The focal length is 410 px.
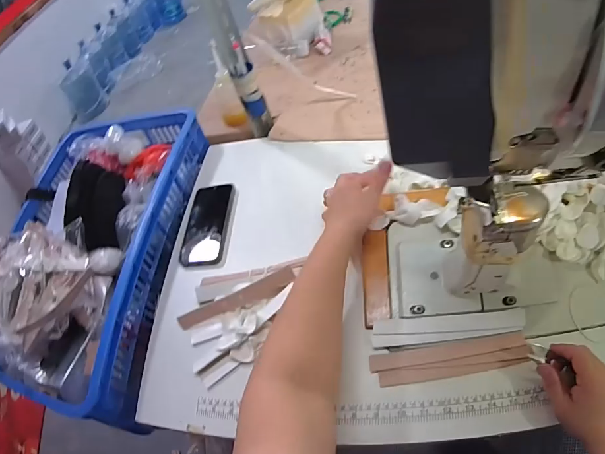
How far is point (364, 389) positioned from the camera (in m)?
0.442

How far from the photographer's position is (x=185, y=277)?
1.967ft

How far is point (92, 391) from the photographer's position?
1.550 ft

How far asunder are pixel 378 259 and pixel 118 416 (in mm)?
450

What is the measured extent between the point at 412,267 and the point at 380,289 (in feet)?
0.161

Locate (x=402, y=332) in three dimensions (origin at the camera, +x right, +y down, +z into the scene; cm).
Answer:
(11.6, 12.8, 46.5)

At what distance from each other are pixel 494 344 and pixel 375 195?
23.3cm

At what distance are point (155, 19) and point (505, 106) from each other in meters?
3.786

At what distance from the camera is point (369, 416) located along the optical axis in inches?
16.62

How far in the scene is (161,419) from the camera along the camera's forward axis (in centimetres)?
47.8

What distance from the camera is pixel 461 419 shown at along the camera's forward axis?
0.388 m

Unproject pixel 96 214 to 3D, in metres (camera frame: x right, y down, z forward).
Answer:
(-0.381, -0.017, 0.675)

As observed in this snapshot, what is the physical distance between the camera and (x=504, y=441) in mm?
518

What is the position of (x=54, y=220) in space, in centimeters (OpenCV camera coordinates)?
(-56.5, -0.5, 79.2)

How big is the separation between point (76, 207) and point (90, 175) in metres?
0.073

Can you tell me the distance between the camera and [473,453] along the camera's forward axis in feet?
1.723

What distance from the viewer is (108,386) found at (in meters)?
0.502
